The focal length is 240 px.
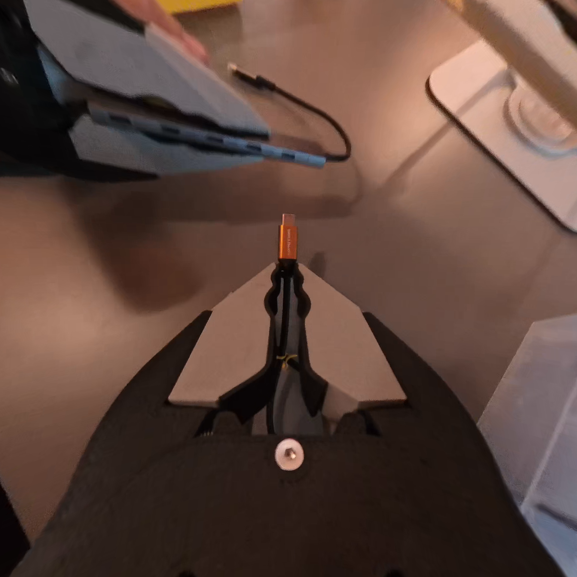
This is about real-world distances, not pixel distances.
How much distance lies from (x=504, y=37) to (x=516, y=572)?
26.6 cm

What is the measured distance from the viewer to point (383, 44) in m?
0.262

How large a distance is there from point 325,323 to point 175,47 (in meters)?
0.136

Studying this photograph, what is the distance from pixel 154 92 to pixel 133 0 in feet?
0.149

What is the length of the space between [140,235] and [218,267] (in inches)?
2.46

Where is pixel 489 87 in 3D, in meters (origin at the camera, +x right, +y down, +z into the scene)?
(0.218, -0.217, 0.262)

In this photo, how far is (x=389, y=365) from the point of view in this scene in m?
0.074

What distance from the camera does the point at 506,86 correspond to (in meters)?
0.266

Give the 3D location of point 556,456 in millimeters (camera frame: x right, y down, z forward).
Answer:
(138, 87, 125)

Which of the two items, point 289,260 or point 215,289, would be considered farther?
point 215,289

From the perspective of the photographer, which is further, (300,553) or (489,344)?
(489,344)

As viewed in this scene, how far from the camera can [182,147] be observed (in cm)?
13.4

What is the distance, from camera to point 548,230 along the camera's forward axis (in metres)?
0.233

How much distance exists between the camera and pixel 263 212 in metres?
0.198

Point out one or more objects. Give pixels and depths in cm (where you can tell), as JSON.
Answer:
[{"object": "grey hub", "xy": [199, 137], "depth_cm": 12.6}, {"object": "brown table", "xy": [437, 249], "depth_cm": 21.2}, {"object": "black cable", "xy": [285, 312]}]

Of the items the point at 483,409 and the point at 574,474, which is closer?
the point at 574,474

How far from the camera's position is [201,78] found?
0.374 feet

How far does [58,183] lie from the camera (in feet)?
0.593
